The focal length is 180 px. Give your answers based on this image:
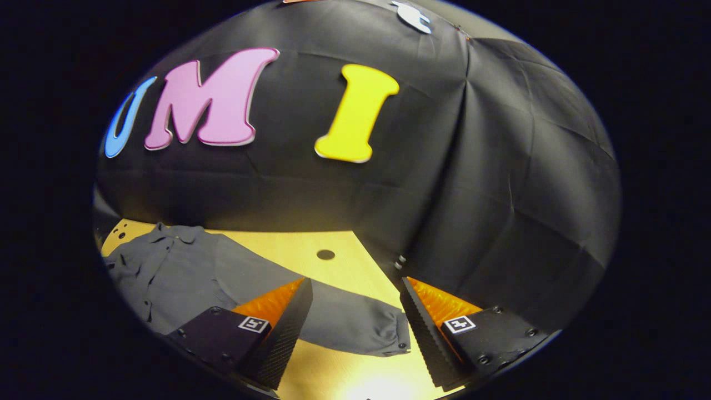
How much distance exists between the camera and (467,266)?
1.529ft

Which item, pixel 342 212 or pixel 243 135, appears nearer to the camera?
pixel 243 135

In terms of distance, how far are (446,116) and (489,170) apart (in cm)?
25.5

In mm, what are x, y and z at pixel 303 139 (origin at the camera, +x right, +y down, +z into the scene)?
(-131, -181, 399)

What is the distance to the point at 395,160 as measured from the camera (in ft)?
1.73

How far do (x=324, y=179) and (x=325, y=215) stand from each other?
0.15 metres

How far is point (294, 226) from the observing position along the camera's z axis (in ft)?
1.85

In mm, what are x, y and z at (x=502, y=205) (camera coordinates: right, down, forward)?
(443, 4, 409)

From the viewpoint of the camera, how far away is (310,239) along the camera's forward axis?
0.54 m

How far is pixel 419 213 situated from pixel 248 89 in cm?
67.8

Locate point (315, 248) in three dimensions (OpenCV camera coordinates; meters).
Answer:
(-0.120, 0.145, 0.501)

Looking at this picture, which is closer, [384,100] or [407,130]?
[384,100]

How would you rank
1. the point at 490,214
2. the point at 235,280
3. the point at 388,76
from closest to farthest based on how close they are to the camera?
the point at 235,280, the point at 388,76, the point at 490,214

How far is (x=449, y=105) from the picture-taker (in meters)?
0.48

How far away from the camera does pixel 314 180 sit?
48.2cm

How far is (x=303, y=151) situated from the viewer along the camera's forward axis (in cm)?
41.7

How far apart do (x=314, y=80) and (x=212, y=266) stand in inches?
22.02

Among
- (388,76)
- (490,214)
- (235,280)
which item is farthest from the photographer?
(490,214)

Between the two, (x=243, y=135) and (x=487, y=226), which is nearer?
(x=243, y=135)

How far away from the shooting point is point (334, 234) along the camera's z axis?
59.5 cm

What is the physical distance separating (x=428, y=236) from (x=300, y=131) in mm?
540

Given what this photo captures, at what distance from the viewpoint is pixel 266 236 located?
50.0 centimetres

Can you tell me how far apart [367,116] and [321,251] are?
441 millimetres
